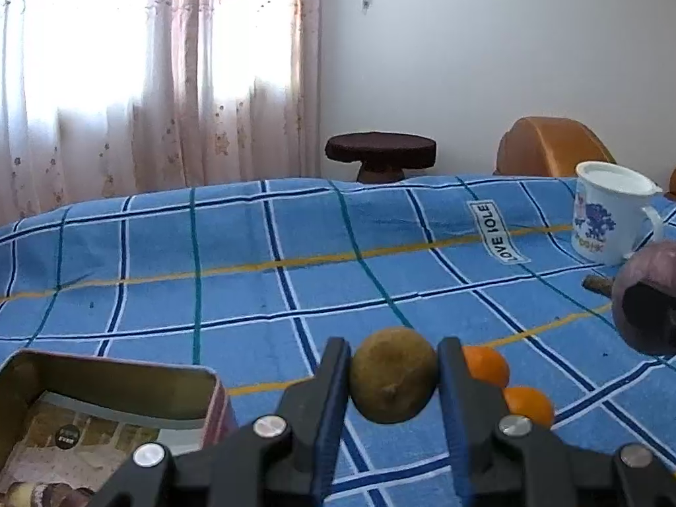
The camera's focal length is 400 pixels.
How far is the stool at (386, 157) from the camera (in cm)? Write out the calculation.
Actual size ≈ 56.6 cm
Opposite edges: (328, 157), (435, 157)
Apparent size = 435 - 328 = 107 px
Depth = focal length · actual size / apparent size = 400 · 56.6 / 107 = 211.6 cm
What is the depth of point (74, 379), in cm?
17.3
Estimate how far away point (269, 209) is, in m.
0.39
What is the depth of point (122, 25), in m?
0.92
